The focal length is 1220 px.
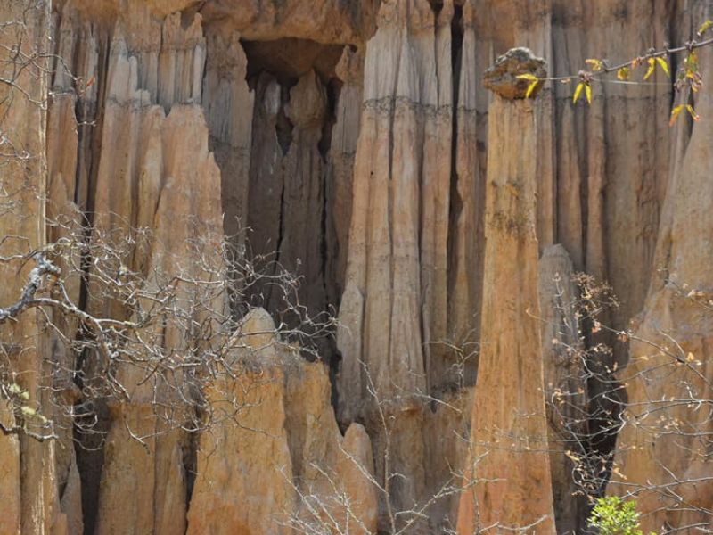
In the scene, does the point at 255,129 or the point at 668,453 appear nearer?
the point at 668,453

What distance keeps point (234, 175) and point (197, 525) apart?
7750mm

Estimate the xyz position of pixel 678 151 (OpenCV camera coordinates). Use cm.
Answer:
(507, -183, 1928)

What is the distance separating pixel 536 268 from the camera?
51.1 feet

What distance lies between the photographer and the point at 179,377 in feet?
66.0

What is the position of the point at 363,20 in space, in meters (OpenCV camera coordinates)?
(0.13, -4.93, 24.42)

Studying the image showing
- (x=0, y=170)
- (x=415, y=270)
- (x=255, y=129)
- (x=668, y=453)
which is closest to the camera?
(x=0, y=170)

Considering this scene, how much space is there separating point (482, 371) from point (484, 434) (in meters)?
0.84

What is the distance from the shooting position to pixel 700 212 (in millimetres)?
18203

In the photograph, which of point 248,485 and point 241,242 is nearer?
point 248,485

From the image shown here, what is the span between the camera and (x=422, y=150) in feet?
73.9

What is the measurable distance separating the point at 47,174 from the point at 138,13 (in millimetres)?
4272

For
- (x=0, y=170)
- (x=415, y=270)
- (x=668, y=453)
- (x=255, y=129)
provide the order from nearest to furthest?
(x=0, y=170), (x=668, y=453), (x=415, y=270), (x=255, y=129)

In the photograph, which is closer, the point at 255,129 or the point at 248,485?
the point at 248,485

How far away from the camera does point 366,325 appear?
2136 cm

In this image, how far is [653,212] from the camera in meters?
20.9

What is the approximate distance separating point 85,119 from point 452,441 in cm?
860

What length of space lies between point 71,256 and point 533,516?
23.6ft

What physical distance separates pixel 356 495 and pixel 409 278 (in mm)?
4447

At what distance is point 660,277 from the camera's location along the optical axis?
18594 mm

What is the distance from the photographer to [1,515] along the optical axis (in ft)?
37.1

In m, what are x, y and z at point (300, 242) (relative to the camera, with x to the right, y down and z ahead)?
(-1.13, -0.51, 24.75)

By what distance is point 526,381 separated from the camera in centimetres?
1514
